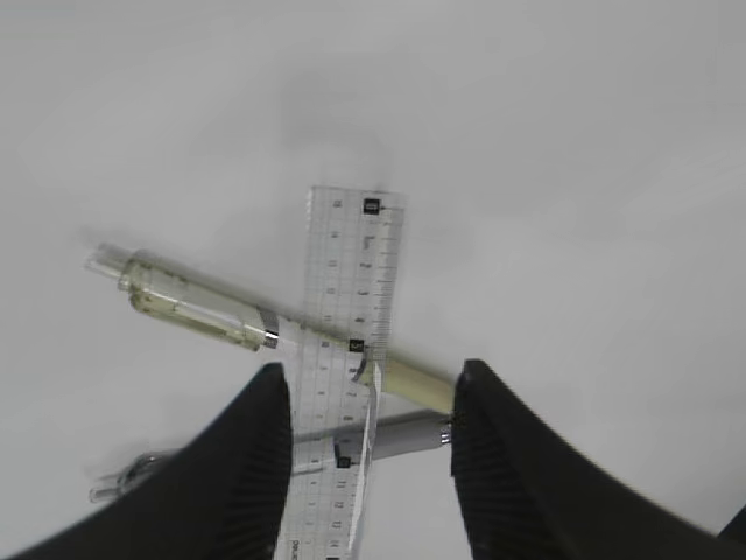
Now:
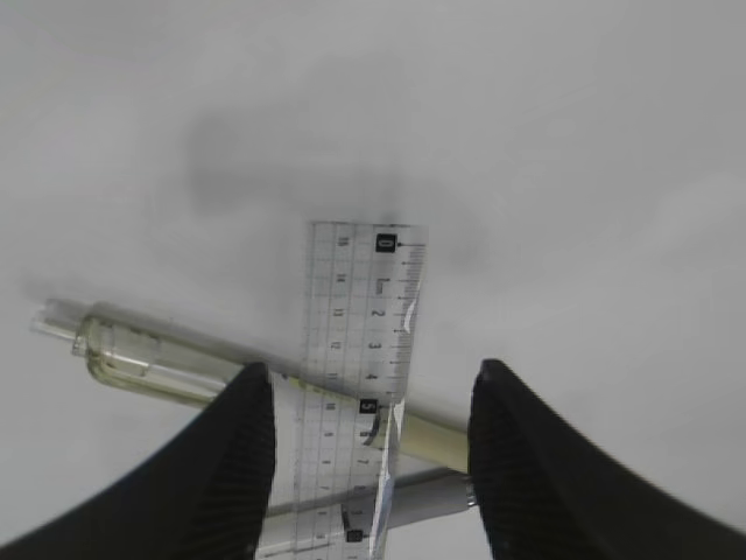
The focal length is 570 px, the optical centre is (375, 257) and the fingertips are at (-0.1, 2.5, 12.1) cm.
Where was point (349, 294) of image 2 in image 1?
[341, 248]
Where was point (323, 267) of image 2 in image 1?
[320, 225]
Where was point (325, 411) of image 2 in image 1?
[321, 348]
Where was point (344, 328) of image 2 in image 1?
[337, 277]
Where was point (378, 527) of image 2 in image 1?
[365, 462]
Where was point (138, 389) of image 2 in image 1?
[168, 320]
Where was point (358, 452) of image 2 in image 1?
[347, 385]
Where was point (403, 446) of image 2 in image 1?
[386, 386]
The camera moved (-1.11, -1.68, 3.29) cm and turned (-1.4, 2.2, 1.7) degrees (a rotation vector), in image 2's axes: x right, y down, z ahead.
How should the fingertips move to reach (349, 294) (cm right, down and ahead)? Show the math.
Same point in image 1: (341, 248)
Lens distortion: small
Without the rotation = (341, 248) rotated by (1.4, -2.2, -1.7) degrees = (318, 235)
Parallax in y = 235 - 294 = -59 px
Pixels from centre = 235 - 257 = -22 px
Depth = (focal length · move down - pixels from centre · move ahead) / parallax = (570 · (-1.68) - (-22) · 3.29) / (-59) = (-957.6 - (-72.38)) / (-59) = -885.22 / (-59) = 15.0 cm
Right of the camera = (x - centre x) · depth / focal length = (349 - 375) · 15.0 / 570 = -0.7 cm
Down from the camera = (y - centre y) · depth / focal length = (294 - 257) · 15.0 / 570 = 1.0 cm
Offset = (right, down, depth) - fingertips = (-0.7, 1.0, 15.0) - (-0.1, 2.5, 12.1) = (-0.6, -1.5, 2.9) cm
Between the fingers? no
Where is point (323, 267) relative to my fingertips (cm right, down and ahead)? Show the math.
Same point in image 1: (320, 225)
Lens distortion: small
Without the rotation = (320, 225) rotated by (1.4, -2.2, -1.7) degrees = (297, 213)
Parallax in y = 213 - 267 = -54 px
Pixels from centre = 213 - 257 = -44 px
Depth = (focal length · move down - pixels from centre · move ahead) / parallax = (570 · (-1.68) - (-44) · 3.29) / (-54) = (-957.6 - (-144.76)) / (-54) = -812.84 / (-54) = 15.1 cm
Right of the camera = (x - centre x) · depth / focal length = (323 - 375) · 15.1 / 570 = -1.4 cm
Down from the camera = (y - centre y) · depth / focal length = (267 - 257) · 15.1 / 570 = 0.3 cm
Offset = (right, down, depth) - fingertips = (-1.4, 0.3, 15.1) - (-0.1, 2.5, 12.1) = (-1.3, -2.2, 3.0) cm
Between the fingers? no
